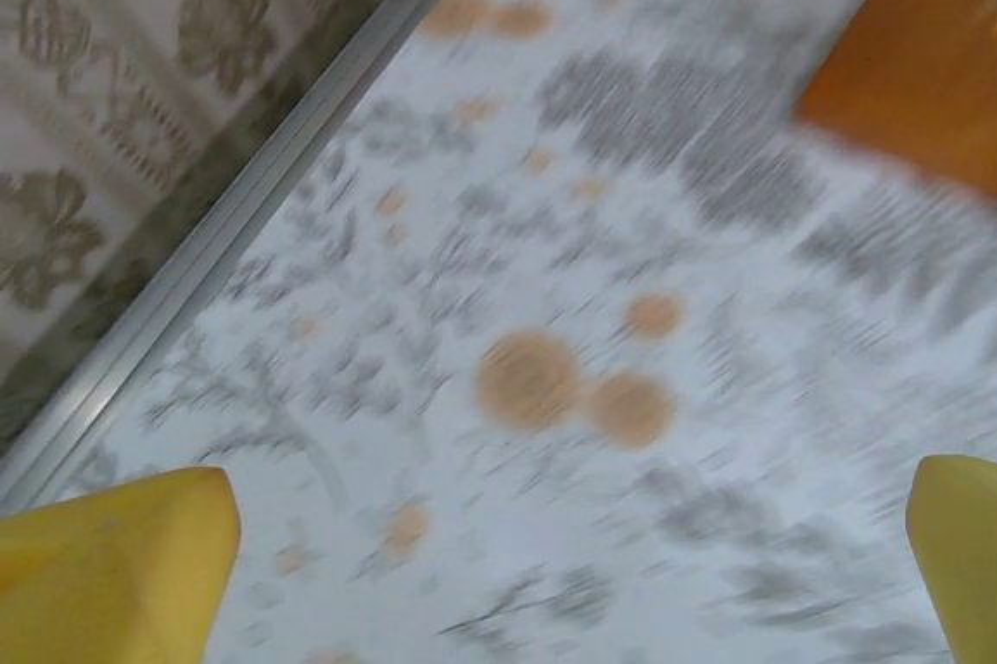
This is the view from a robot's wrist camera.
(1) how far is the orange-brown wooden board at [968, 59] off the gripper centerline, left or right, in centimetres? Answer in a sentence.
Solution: The lateral shift required before the jaws line up with the orange-brown wooden board at [968, 59] is 18.1 centimetres to the right.
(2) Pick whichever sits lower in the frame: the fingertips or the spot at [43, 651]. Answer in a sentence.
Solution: The spot at [43, 651] is lower in the frame.
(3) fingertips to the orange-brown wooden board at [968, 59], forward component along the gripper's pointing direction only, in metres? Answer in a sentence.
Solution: The remaining forward travel before the fingers are even with the orange-brown wooden board at [968, 59] is 0.238 metres.
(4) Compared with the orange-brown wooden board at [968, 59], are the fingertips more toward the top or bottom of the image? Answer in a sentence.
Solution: The fingertips are closer to the bottom edge than the orange-brown wooden board at [968, 59].
